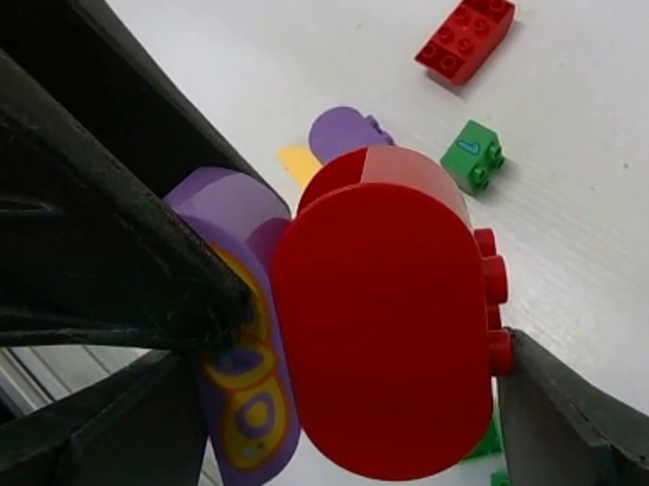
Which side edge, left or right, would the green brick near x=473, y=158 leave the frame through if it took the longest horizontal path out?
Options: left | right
left
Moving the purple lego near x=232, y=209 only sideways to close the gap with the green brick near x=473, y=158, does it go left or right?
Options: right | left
right
